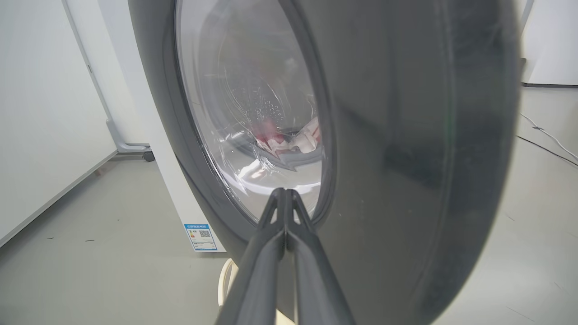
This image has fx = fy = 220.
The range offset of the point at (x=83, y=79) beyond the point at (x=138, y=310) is 45 centimetres.
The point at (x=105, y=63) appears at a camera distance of 91 centimetres.
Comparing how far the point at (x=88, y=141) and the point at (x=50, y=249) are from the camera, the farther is the point at (x=88, y=141).
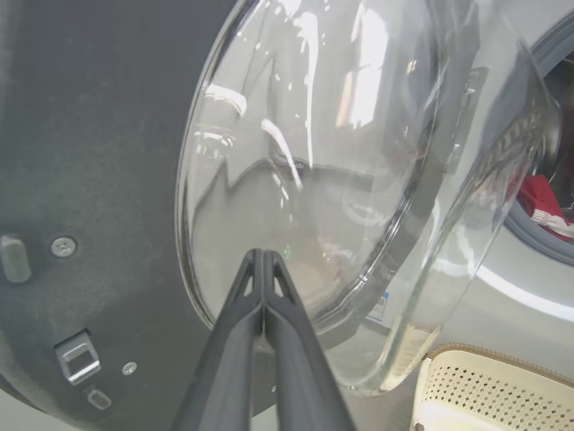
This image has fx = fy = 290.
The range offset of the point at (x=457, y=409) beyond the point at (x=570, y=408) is 8 centimetres.
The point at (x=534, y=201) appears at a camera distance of 40 centimetres.
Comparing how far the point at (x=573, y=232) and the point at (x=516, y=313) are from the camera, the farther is the point at (x=516, y=313).
